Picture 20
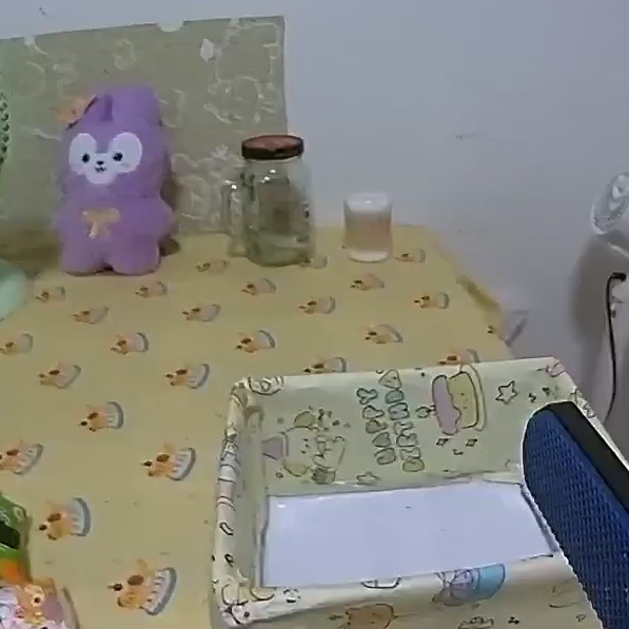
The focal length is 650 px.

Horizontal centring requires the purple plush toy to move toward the right.
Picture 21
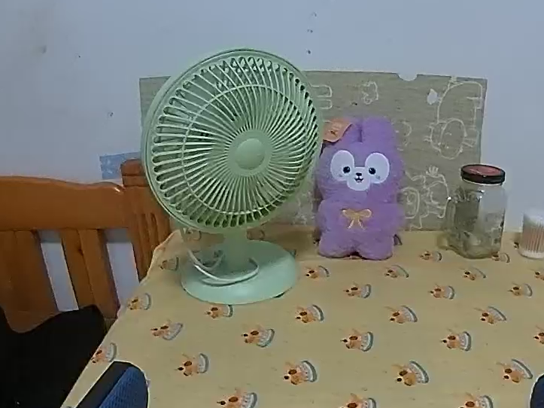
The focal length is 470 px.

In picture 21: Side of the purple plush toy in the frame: right.
